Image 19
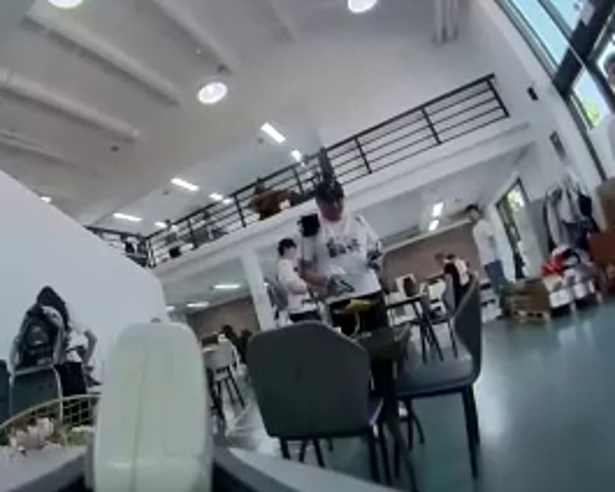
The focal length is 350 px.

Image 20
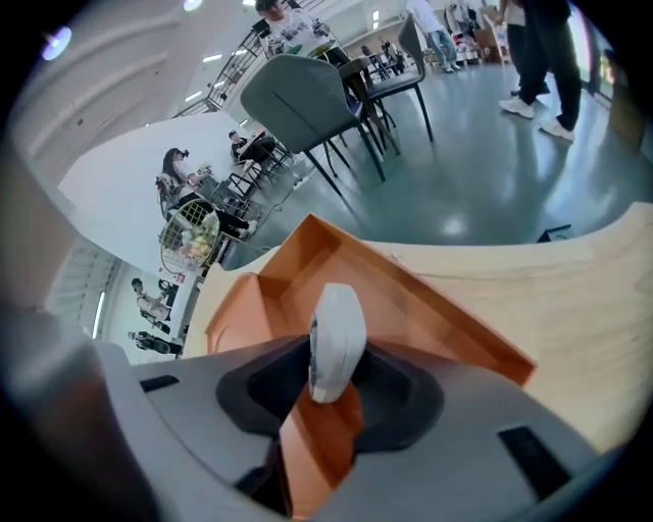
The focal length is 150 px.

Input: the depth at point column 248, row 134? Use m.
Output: about 2.92 m
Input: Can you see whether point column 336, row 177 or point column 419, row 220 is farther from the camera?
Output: point column 336, row 177
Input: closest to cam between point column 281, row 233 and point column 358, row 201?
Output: point column 358, row 201
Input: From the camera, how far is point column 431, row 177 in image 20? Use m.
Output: about 0.67 m
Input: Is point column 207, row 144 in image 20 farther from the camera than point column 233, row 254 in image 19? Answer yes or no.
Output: no
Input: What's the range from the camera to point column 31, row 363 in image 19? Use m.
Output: about 1.50 m
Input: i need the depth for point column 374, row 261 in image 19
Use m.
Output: about 2.40 m
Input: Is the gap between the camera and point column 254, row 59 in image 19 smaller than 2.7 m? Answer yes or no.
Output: no
